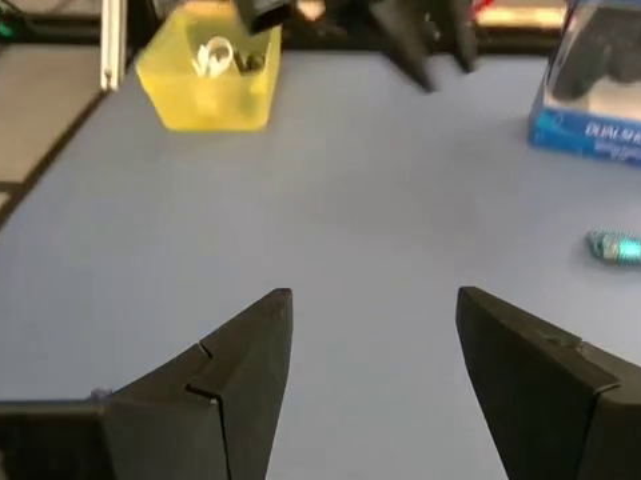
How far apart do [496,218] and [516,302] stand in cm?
8.7

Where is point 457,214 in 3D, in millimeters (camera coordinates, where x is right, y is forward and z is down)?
(118, 366, -22)

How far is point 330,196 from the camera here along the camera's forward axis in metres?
0.387

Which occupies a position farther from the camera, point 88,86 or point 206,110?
point 88,86

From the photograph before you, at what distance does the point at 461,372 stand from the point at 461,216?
5.68 inches

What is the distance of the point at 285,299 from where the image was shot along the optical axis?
97 millimetres

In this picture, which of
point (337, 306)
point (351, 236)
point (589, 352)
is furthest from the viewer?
point (351, 236)

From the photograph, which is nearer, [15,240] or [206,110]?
[15,240]

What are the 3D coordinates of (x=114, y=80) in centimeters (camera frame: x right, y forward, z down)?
(-25.0, 53.5, -19.4)

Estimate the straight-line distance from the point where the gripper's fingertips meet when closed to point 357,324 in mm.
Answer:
192

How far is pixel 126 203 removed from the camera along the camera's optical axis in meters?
0.391

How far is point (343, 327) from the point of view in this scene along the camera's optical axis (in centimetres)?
29.5

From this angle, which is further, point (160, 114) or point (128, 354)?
point (160, 114)

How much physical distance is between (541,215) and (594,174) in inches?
3.54

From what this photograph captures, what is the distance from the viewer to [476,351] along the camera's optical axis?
0.305 feet

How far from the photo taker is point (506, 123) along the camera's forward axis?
45.8 centimetres

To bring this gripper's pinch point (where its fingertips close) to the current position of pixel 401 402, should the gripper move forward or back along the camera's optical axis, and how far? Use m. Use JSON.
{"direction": "forward", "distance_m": 0.149}

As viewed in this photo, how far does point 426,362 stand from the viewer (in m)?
0.274

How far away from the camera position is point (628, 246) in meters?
0.317

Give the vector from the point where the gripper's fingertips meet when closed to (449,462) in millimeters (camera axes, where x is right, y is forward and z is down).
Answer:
(54, 124, 104)

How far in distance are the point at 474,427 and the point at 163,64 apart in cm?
45.3

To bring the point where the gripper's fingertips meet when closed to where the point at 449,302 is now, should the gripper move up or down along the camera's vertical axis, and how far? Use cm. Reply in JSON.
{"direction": "down", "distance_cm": 2.7}

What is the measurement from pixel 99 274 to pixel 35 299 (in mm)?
45

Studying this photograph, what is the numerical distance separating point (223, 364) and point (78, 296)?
11.91 inches

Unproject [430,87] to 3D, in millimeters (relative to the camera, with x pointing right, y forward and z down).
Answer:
(64, 247, -89)

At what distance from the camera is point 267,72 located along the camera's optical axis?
431 mm

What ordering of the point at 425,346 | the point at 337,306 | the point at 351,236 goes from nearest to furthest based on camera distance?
1. the point at 425,346
2. the point at 337,306
3. the point at 351,236
